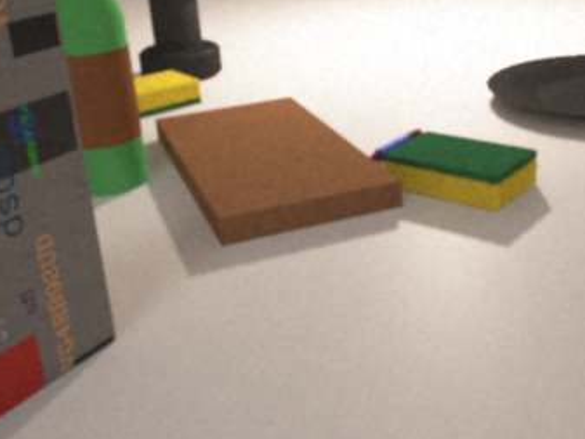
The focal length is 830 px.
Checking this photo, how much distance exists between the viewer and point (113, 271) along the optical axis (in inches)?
21.62

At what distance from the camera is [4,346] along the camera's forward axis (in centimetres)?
41.1

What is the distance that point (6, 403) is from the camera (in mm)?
419

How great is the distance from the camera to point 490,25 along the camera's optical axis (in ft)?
3.752

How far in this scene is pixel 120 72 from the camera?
641 mm

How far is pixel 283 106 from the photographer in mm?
785

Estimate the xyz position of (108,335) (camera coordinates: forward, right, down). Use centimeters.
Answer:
(46.6, -10.0, 6.2)

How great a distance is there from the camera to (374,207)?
1.948 feet

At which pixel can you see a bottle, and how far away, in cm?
(96, 52), 62.4 cm

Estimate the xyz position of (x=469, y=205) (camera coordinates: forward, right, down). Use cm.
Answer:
(59.2, 12.8, -1.0)

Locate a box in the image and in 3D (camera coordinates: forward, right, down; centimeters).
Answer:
[273,169], at (63.6, -1.4, -3.9)

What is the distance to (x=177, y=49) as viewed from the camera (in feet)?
3.195
